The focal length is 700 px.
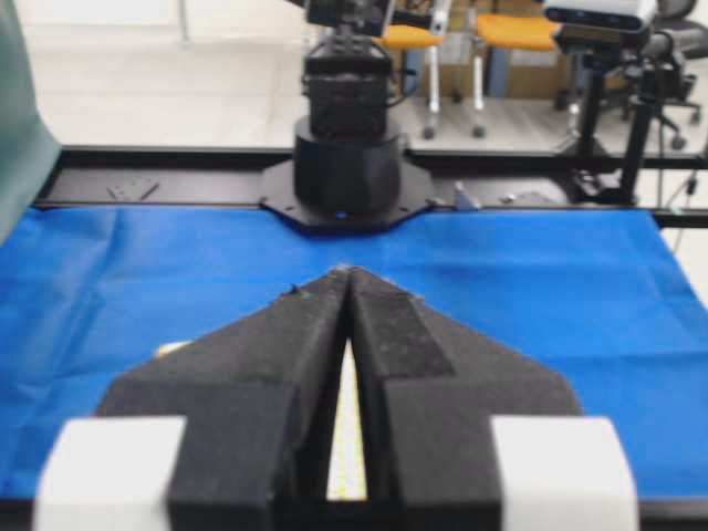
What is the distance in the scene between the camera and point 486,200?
0.849m

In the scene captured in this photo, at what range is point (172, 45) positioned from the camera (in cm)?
457.2

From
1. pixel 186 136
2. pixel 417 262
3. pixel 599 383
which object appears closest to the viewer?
pixel 599 383

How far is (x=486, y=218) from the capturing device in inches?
31.00

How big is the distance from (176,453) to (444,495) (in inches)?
1.19

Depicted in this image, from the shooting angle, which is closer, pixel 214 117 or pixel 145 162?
pixel 145 162

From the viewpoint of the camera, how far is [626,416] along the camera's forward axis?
21.01 inches

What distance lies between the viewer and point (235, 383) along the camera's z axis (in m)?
0.092

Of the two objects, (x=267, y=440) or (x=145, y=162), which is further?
(x=145, y=162)

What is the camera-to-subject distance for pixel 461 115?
3.492m

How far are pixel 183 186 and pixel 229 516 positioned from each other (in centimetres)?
82.4

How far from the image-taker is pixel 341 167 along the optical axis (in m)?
0.758

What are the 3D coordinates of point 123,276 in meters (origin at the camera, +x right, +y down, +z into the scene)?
(-0.213, 0.015, 0.687)

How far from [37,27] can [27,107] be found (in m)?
4.289

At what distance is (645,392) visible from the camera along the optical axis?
556 mm

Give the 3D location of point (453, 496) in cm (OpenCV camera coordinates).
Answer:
(1.2, 2.6, 7.8)

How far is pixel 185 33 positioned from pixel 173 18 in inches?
6.21

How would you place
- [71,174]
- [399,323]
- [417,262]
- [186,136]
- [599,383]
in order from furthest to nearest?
[186,136]
[71,174]
[417,262]
[599,383]
[399,323]

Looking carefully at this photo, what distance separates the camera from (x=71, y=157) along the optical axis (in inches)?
36.15

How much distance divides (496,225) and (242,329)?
68.7 centimetres

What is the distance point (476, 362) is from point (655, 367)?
0.544m

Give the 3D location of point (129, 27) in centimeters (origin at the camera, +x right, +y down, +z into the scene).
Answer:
(-134.0, -148.2, 444.6)

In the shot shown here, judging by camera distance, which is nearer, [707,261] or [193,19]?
[707,261]
